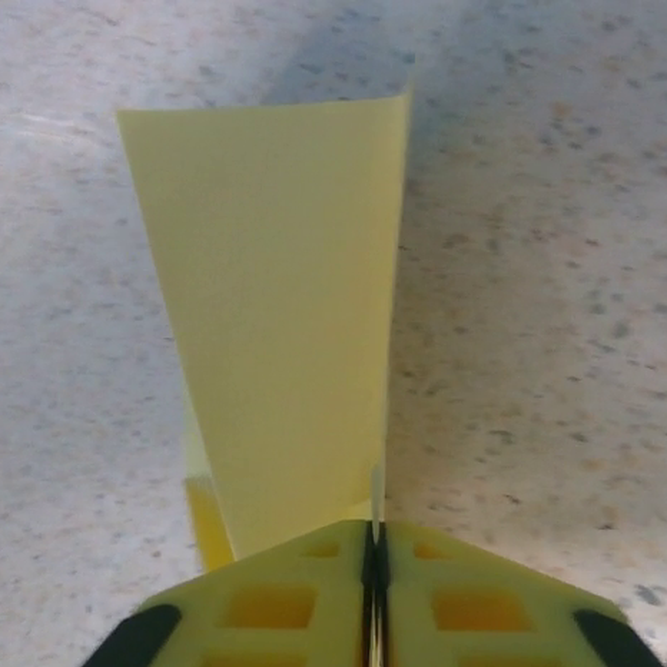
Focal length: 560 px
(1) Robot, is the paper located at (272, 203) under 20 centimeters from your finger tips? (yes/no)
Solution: Yes.
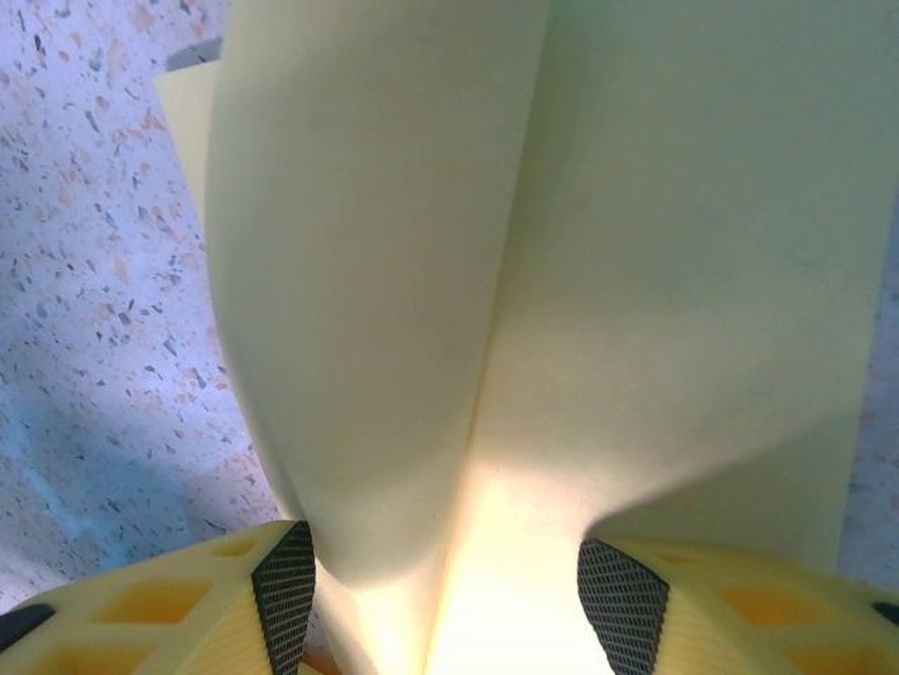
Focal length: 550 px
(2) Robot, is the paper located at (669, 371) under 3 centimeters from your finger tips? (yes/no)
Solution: No.
